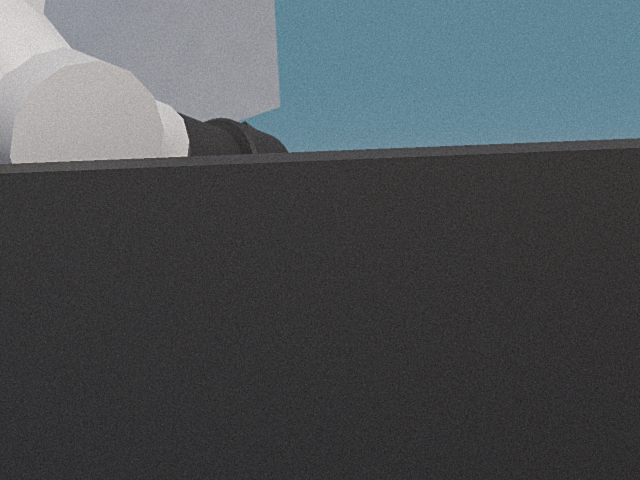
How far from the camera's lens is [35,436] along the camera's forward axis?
114.6cm

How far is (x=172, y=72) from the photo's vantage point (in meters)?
6.798

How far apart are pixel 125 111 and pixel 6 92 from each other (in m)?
0.063

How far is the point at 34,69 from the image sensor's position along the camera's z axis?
116.7cm

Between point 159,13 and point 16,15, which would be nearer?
point 16,15

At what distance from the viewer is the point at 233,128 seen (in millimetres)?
1289

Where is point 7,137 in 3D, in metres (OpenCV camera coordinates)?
(-0.163, -0.053, 1.152)

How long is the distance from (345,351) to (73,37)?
17.636ft

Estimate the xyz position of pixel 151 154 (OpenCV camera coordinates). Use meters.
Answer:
(-0.090, -0.046, 1.186)

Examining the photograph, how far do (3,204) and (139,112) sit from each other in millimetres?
103

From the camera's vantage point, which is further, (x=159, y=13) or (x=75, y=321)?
(x=159, y=13)

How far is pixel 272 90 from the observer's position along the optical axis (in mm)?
7223

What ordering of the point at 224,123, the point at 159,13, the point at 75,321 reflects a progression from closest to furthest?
1. the point at 75,321
2. the point at 224,123
3. the point at 159,13

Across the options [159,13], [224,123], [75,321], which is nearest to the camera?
[75,321]

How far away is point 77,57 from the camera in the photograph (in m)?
1.171

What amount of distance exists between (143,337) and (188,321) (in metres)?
0.025

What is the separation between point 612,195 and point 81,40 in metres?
5.438

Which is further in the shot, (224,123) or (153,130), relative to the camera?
(224,123)

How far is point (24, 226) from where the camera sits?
1.115 metres

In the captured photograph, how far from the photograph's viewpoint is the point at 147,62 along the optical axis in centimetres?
669.6

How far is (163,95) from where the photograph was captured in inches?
266.79

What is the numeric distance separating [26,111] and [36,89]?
1.3cm

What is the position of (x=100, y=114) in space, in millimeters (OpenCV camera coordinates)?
(-116, -66, 1166)
